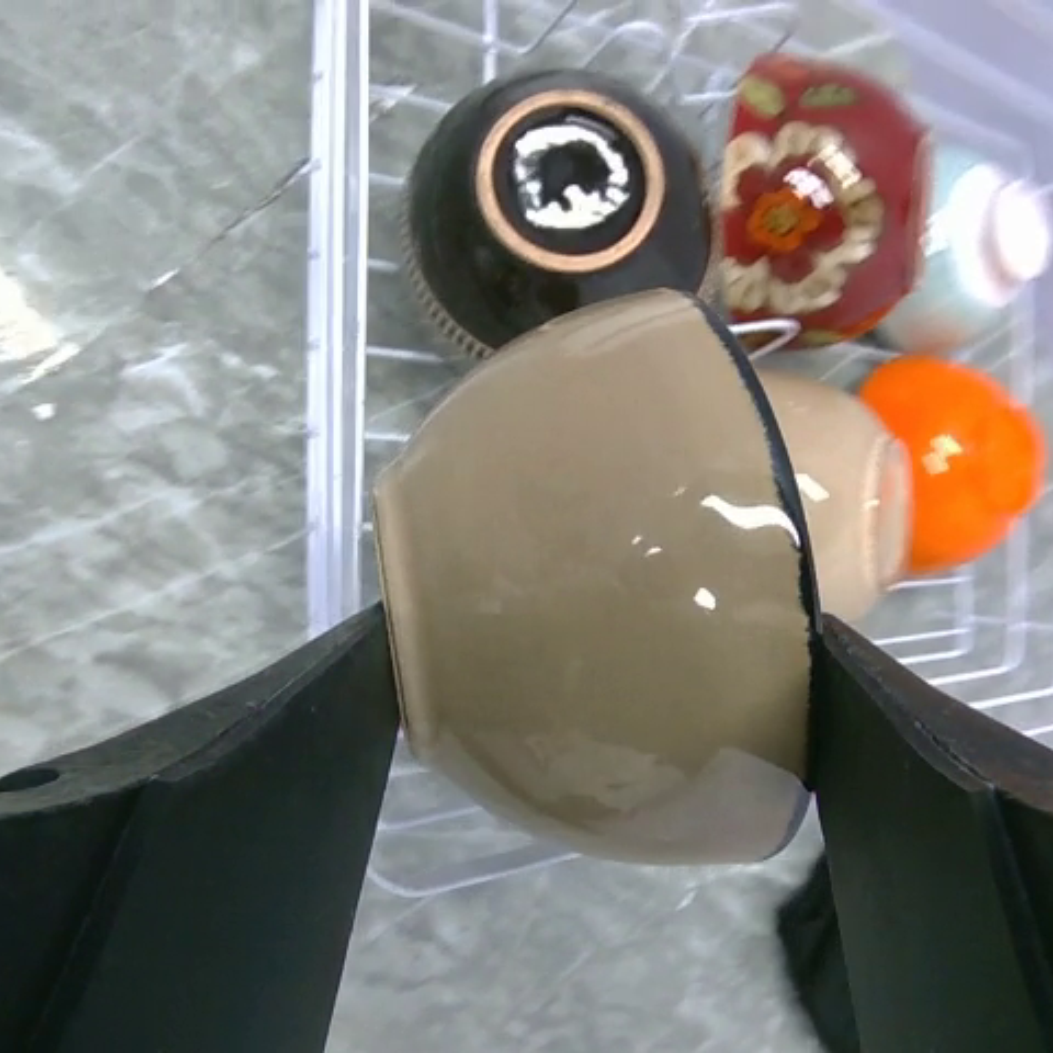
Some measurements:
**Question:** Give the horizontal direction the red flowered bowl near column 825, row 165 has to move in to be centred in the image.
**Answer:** Left

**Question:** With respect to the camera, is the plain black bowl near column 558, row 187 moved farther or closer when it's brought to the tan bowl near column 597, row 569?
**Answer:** Closer

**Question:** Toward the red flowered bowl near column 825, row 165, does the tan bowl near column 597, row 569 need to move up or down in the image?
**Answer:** Up

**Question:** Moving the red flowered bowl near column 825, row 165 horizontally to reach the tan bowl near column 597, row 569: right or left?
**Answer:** Left

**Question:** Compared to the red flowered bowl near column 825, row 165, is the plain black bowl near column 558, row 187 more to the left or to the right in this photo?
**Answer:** Left

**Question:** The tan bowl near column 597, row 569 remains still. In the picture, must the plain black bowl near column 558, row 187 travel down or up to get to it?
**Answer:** Down

